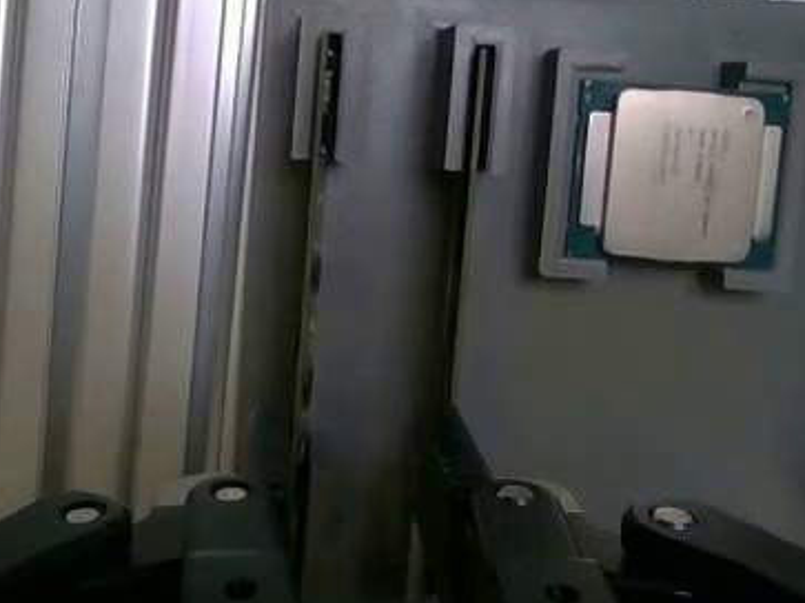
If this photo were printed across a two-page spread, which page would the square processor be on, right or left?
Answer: right
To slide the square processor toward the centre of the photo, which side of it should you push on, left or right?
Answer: right
